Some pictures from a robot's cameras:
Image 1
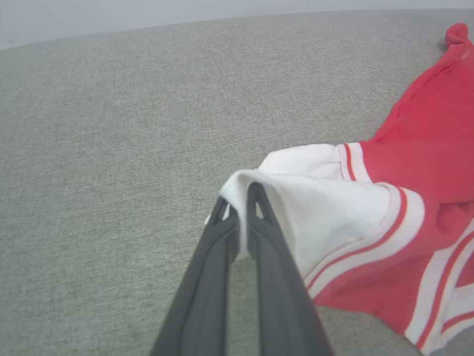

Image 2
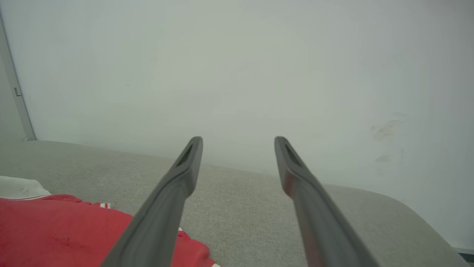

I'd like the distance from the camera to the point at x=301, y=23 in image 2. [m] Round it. 0.47 metres
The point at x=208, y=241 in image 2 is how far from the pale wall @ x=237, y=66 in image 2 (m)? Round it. 0.45 metres
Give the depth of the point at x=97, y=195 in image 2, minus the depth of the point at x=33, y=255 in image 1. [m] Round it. 0.16 metres
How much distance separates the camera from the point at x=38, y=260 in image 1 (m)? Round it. 0.16 metres
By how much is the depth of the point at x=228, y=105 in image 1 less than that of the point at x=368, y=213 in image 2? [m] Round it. 0.12 metres
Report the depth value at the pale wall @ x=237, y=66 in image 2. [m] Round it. 0.54 metres
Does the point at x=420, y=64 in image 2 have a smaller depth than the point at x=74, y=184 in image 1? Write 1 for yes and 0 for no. 0
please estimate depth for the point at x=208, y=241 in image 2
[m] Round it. 0.25 metres
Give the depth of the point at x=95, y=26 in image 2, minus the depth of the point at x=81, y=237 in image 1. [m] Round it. 0.42 metres
